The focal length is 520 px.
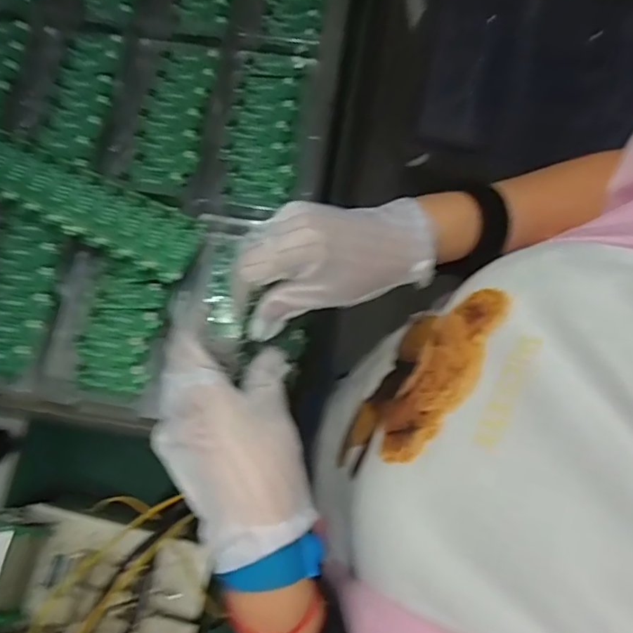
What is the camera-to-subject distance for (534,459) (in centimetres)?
20.7

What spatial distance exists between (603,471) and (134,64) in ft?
1.647

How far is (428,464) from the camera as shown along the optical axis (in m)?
0.232

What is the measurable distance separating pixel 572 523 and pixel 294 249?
0.579 feet

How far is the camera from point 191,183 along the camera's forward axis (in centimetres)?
45.9

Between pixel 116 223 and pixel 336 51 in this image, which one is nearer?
pixel 116 223

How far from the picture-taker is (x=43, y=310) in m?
0.407

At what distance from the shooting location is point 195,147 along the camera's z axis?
0.470m

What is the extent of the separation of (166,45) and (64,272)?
24.8 cm

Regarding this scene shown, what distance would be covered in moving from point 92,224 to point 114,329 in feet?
0.296

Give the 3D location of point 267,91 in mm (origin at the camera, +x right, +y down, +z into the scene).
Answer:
(-50, -209, 496)

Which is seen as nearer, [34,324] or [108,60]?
[34,324]

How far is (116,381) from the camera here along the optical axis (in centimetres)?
39.5

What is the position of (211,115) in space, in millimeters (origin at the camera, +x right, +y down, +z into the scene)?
(-101, -185, 482)

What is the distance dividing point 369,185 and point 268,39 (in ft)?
1.725

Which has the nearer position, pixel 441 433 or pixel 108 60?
pixel 441 433

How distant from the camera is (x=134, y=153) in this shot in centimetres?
46.4

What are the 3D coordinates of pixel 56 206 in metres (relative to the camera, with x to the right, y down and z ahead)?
(-0.221, -0.093, 0.419)

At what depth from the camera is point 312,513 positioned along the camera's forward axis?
268 millimetres

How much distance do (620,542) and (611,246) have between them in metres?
0.136

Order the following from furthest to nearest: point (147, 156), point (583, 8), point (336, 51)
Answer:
point (583, 8) → point (336, 51) → point (147, 156)

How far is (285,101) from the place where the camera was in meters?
0.492

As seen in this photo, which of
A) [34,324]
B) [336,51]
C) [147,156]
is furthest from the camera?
[336,51]
